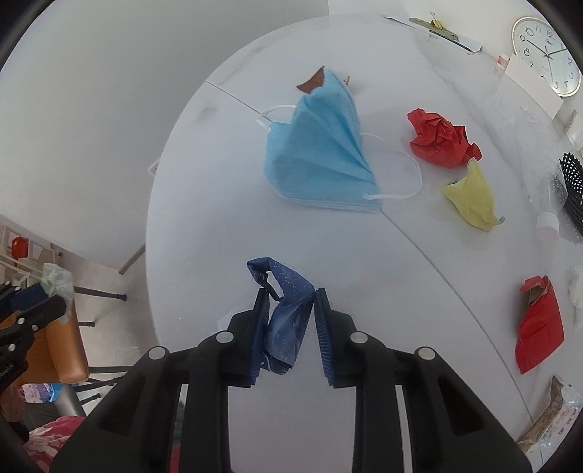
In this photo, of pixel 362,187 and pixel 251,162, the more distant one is pixel 251,162.
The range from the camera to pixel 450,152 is 15 centimeters.
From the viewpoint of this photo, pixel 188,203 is 20 centimeters away.
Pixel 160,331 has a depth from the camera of 16 centimeters.
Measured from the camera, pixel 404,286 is 15 centimeters away.
